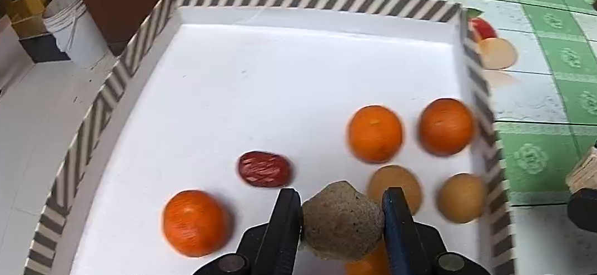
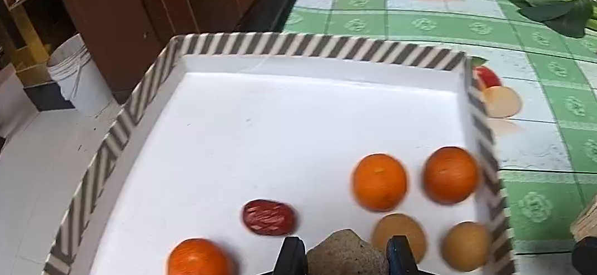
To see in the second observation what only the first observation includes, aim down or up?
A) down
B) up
A

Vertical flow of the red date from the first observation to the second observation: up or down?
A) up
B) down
B

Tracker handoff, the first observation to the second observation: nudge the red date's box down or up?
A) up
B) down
B

